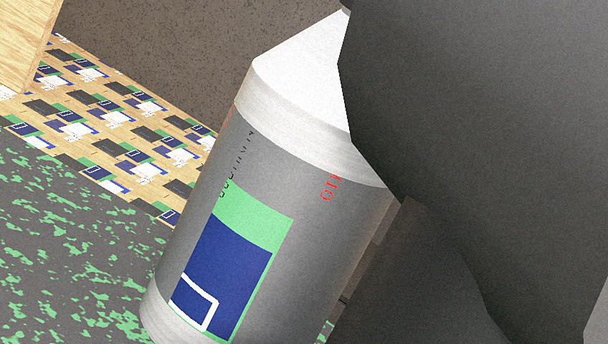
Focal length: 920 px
Compare the depth of the point at [491, 162] and the bottle at [271, 208]. Which is farther? the bottle at [271, 208]
Is the point at [80, 240] less than 70 cm out from the lens? (yes/no) yes
Pick the farther one: the point at [543, 1] or the point at [218, 116]. the point at [218, 116]
For this image, is the point at [112, 216] less than 30 cm away from the camera? (yes/no) no
For this image, determine the depth of the point at [390, 211]. In cm, please. 164.7 cm
Let me know whether the point at [373, 244] is farther from the camera than 72 cm. (yes/no) yes
